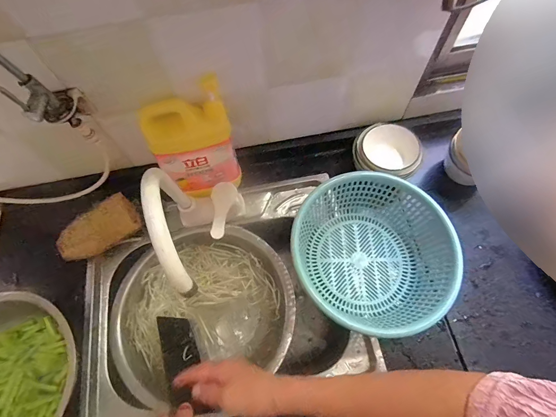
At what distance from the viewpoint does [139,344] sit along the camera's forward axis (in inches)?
22.05

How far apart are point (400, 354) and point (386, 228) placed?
0.756ft

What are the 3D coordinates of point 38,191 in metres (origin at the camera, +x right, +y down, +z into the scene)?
(-0.502, -0.036, 0.633)

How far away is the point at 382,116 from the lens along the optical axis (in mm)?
633

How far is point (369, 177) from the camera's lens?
55.6 centimetres

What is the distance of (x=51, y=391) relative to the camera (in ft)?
1.661

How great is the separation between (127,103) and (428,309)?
23.33 inches

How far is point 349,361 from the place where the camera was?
1.760ft

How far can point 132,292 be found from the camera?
592 mm

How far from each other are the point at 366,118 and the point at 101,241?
0.588 metres

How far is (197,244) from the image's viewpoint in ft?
2.133

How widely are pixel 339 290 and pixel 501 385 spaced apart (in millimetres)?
299

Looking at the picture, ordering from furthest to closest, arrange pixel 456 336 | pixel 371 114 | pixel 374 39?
pixel 371 114, pixel 456 336, pixel 374 39

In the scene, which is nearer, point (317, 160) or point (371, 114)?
point (371, 114)

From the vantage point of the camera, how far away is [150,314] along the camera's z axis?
22.91 inches

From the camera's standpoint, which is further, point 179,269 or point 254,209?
point 254,209

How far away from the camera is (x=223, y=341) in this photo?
561 millimetres

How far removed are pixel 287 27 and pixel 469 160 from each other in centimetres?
40.2

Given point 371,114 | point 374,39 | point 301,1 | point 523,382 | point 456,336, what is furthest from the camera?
point 371,114

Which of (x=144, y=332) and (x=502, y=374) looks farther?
(x=144, y=332)

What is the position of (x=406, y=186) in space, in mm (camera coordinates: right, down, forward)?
(230, -40, 543)

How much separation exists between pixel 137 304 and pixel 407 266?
527mm

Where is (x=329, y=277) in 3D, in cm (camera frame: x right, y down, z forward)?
(9.8, 13.0, 57.1)
